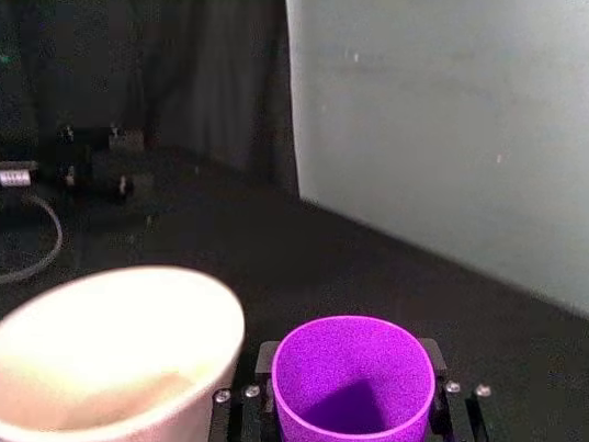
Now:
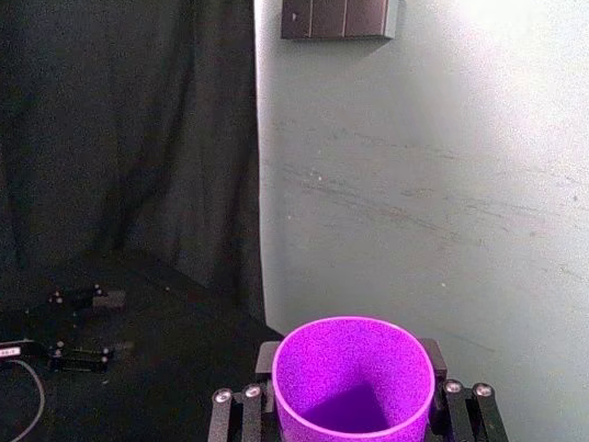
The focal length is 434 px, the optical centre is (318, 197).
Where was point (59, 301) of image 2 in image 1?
[71, 135]
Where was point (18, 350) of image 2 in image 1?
[27, 175]
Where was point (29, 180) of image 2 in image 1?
[45, 60]
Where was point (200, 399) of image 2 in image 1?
[233, 253]
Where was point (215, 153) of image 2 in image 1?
[241, 37]
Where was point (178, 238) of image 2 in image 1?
[207, 133]
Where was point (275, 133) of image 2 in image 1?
[306, 12]
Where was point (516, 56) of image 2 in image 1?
out of view
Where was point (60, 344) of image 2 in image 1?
[72, 170]
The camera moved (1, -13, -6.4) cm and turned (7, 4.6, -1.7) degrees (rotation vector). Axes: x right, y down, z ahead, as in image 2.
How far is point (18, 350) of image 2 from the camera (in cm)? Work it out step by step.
Match in image 1: (27, 175)
Lens distortion: small
Corrected for the turn = (27, 175) rotated by (-7, -4.6, 1.7) degrees = (-26, 219)
Disparity in y = 219 - 350 = -131 px
Pixels from centre = 219 - 197 = 22 px
Depth = (focal length · move down - pixels from centre · move ahead) / disparity = (434 · (-13) - 22 · (-6.4)) / (-131) = (-5642 - (-140.8)) / (-131) = -5501.2 / (-131) = 42.0 cm
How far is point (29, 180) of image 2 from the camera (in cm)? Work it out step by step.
Match in image 1: (45, 60)
Lens distortion: small
Corrected for the turn = (45, 60) rotated by (-7, -4.6, 1.7) degrees = (7, 102)
Disparity in y = 102 - 180 = -78 px
Pixels from centre = 102 - 197 = -95 px
Depth = (focal length · move down - pixels from centre · move ahead) / disparity = (434 · (-13) - (-95) · (-6.4)) / (-78) = (-5642 - 608) / (-78) = -6250 / (-78) = 80.1 cm
